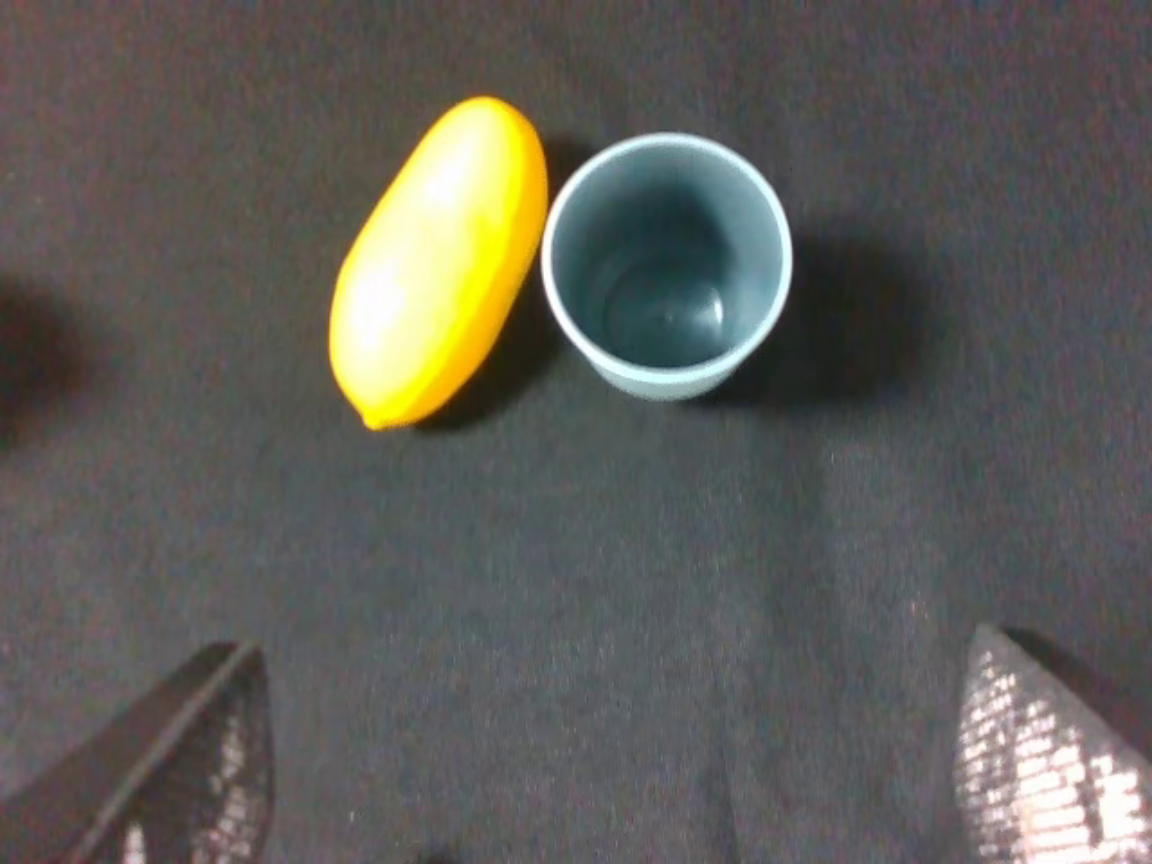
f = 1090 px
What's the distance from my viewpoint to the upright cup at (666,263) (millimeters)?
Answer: It's roughly 422 millimeters from the lens.
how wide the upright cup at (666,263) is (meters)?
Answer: Around 0.073 meters, I'd say.
